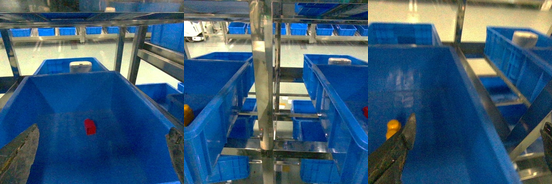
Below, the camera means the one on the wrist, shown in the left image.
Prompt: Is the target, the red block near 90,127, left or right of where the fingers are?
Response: Left

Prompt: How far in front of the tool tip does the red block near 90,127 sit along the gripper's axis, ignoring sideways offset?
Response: ~31.9 cm

